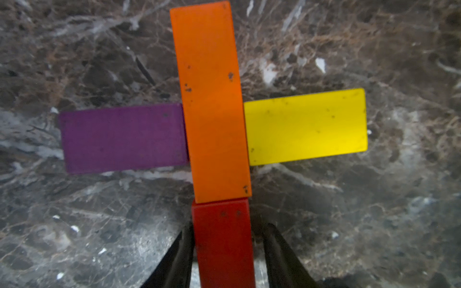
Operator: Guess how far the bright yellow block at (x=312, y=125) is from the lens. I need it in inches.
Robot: 3.1
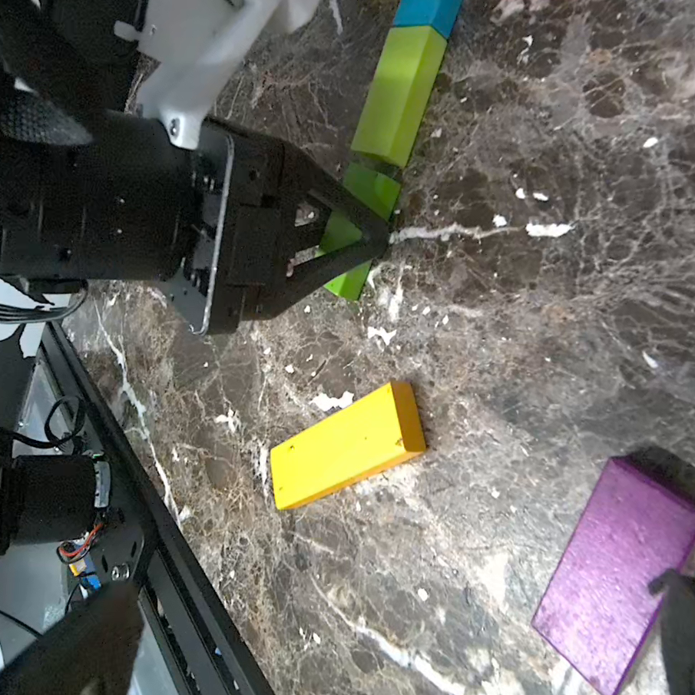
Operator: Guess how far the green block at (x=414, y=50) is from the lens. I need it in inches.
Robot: 9.8
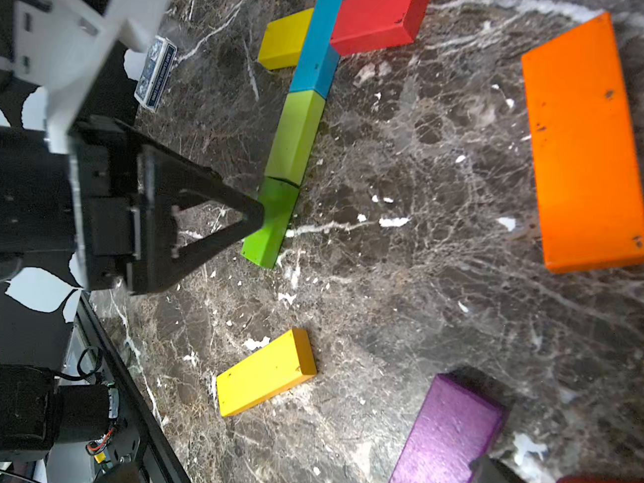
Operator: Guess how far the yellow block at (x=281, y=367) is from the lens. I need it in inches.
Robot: 8.6
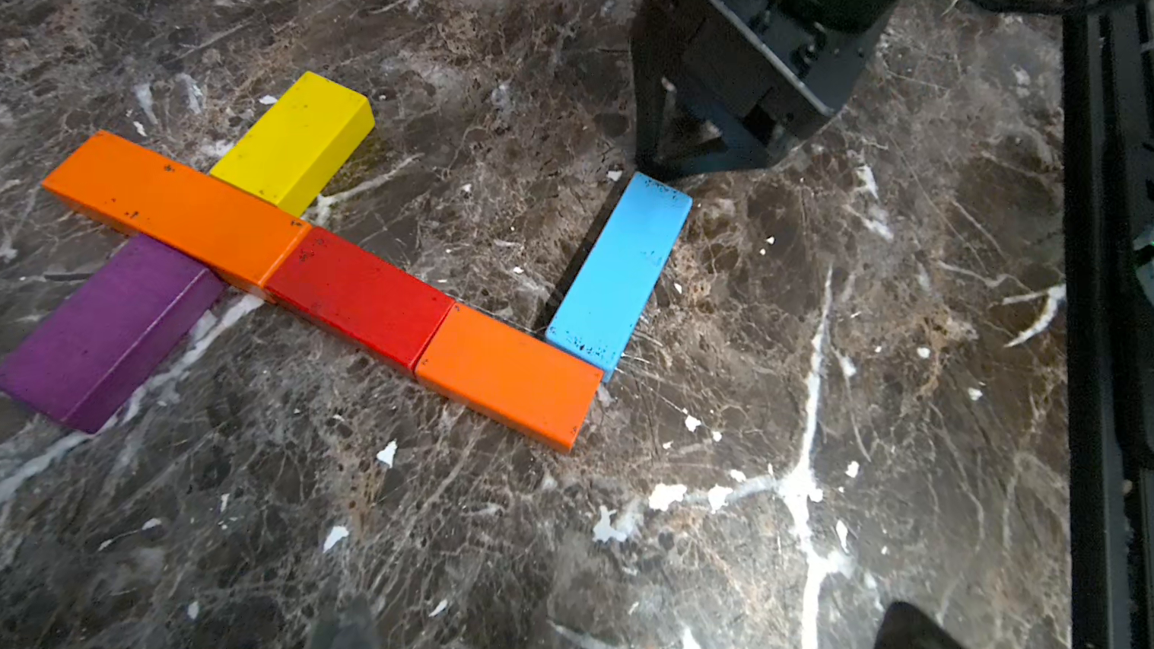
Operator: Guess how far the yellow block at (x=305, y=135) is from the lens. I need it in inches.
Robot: 8.1
